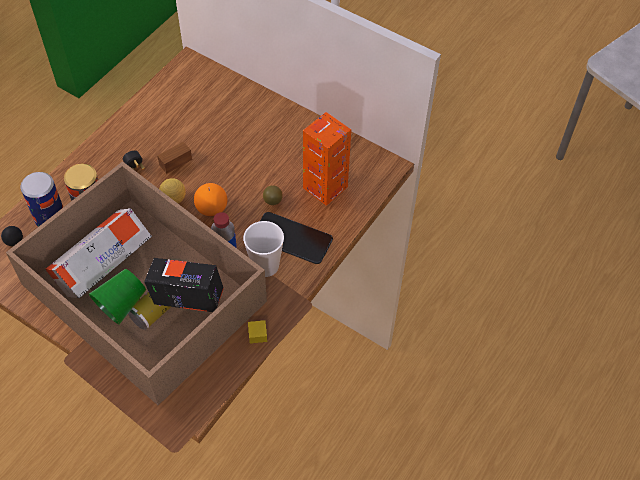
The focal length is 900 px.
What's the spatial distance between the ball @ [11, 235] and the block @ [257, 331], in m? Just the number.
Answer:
0.55
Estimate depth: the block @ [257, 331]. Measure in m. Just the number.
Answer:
1.76
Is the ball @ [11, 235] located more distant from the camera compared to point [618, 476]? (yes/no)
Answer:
No.
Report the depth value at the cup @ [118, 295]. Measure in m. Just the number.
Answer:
1.70
